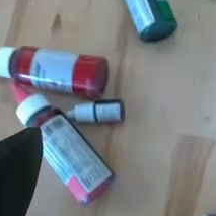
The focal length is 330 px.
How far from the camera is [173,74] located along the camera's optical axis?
0.28 metres

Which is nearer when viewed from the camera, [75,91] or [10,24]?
[75,91]

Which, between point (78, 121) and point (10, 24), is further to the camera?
point (10, 24)

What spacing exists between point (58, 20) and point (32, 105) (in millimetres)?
92

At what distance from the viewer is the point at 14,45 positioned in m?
0.32

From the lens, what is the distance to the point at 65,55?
0.897ft

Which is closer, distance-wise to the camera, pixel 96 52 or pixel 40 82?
pixel 40 82

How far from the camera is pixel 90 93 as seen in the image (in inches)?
10.57

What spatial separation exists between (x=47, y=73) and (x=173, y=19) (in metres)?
0.11

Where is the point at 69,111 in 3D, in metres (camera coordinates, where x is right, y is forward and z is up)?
(-0.032, 0.282, -0.003)

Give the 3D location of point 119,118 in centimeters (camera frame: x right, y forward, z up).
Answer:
(1.0, 27.1, -0.8)

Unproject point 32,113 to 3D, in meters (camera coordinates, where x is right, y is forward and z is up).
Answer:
(-0.060, 0.270, -0.004)

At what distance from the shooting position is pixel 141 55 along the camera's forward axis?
29.1cm

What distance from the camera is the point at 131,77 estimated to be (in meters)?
0.29

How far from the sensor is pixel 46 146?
10.24 inches

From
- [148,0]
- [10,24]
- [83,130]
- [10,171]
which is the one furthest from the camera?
[10,24]

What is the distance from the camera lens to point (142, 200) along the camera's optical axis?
0.889ft

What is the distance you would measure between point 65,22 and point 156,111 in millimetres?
122

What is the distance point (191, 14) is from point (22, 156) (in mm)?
239

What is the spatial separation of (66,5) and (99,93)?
101 mm

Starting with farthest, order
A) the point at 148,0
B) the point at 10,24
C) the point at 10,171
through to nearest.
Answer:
the point at 10,24 > the point at 148,0 > the point at 10,171

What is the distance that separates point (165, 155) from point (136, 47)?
9.9 centimetres

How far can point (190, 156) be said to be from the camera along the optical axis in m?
0.27
